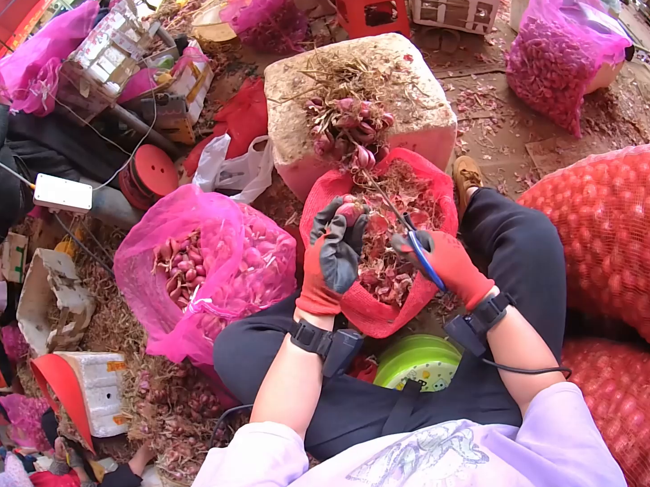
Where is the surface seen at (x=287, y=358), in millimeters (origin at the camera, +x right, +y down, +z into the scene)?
(-50, 154, 345)

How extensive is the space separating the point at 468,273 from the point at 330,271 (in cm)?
18.9

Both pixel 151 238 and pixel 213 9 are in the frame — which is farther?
pixel 213 9

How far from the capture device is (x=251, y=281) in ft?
1.785

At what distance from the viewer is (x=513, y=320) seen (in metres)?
0.283

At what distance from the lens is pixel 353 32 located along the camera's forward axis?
3.339 feet

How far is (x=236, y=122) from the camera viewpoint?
3.190ft

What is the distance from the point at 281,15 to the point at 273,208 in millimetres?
1035

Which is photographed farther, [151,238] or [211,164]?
[211,164]

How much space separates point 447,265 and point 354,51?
0.658 m

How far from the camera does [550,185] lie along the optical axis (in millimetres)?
504

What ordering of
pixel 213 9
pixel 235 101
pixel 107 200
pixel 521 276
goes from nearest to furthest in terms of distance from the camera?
1. pixel 521 276
2. pixel 107 200
3. pixel 235 101
4. pixel 213 9

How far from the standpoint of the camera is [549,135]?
0.809m

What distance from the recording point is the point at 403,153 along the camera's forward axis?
54.9 cm

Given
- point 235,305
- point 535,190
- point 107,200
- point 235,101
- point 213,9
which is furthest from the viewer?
point 213,9

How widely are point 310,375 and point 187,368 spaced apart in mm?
634

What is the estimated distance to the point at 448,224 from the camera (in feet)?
1.610

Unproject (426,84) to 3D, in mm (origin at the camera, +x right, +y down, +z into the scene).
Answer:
(256, -397, 573)

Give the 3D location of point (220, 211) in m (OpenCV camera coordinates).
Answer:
(-0.220, -0.066, 0.546)

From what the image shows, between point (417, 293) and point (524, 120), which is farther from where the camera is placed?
point (524, 120)

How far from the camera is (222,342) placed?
1.331 feet

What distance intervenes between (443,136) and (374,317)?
0.454m

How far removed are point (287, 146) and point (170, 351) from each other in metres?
0.512
